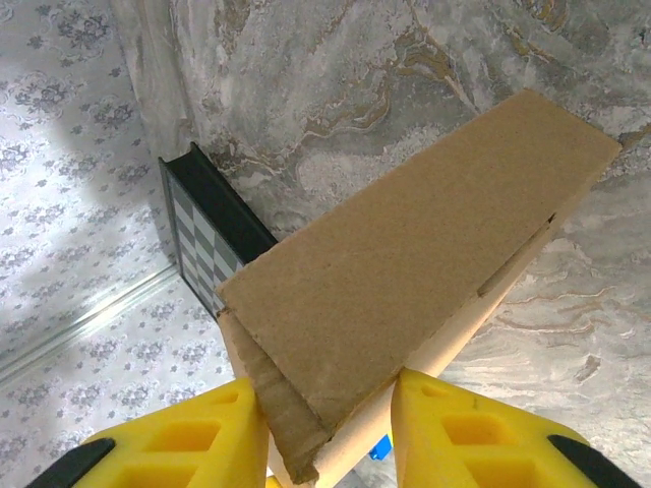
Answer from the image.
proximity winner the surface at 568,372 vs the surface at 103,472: the surface at 103,472
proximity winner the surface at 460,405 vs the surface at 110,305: the surface at 460,405
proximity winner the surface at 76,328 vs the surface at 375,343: the surface at 375,343
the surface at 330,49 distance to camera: 21.5 cm
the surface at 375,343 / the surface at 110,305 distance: 85.3 cm
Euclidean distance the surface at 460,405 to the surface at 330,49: 19.7 cm
